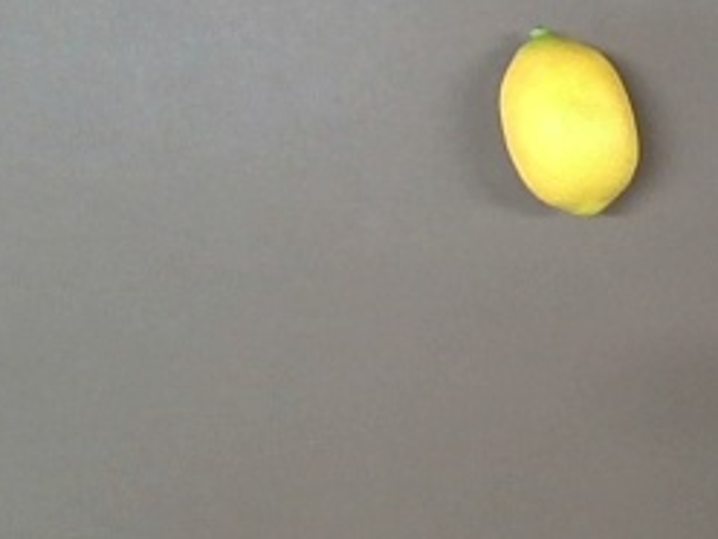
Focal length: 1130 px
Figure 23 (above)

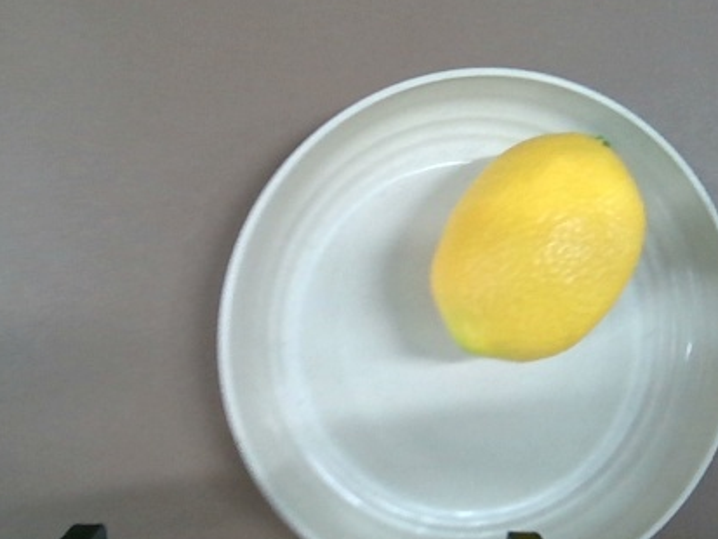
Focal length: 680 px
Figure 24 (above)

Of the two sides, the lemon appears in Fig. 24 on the right.
